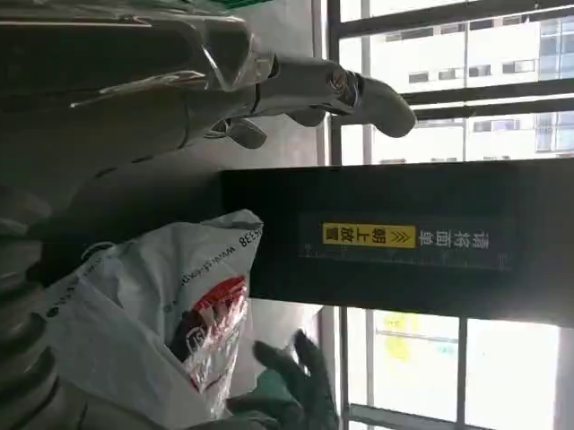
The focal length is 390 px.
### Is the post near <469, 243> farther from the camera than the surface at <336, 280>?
No

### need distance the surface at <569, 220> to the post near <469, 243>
I get 79mm.

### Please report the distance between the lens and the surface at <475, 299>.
Depth: 336mm.

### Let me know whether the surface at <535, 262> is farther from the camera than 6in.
Yes

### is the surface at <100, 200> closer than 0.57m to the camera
Yes

